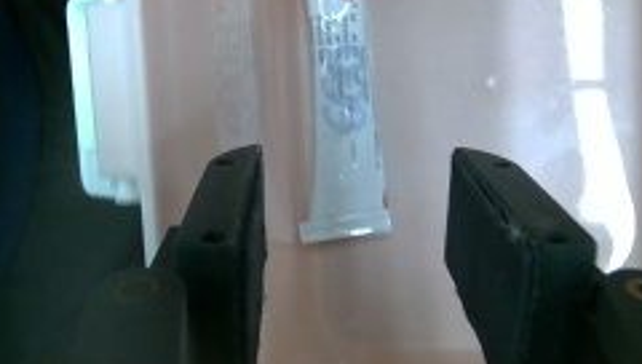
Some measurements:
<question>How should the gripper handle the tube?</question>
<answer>Grip it gently, without squeezing hard.</answer>
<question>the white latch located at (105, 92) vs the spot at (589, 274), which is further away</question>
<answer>Probably the white latch located at (105, 92).</answer>
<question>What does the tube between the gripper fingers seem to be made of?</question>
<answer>It seems to be made of soft, translucent plastic.</answer>
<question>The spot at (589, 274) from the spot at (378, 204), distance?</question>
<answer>Around 149 mm.</answer>
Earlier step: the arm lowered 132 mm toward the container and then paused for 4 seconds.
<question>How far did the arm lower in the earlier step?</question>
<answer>132 mm</answer>
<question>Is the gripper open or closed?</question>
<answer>The gripper is open, with a wide gap between its fingers.</answer>
